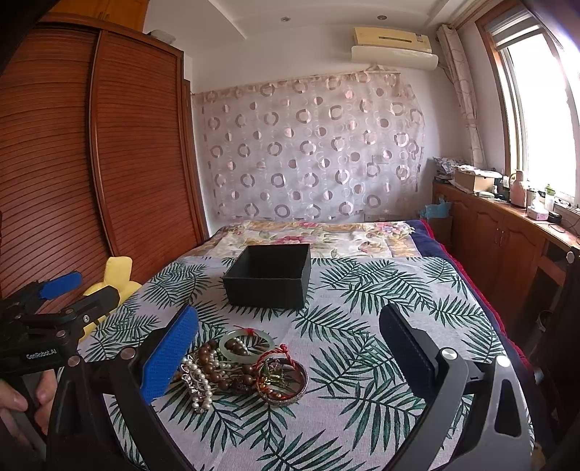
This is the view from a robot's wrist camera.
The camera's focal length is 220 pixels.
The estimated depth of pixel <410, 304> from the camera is 1.0 feet.
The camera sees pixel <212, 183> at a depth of 7.5 feet.
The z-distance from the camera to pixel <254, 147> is 6.8 feet.
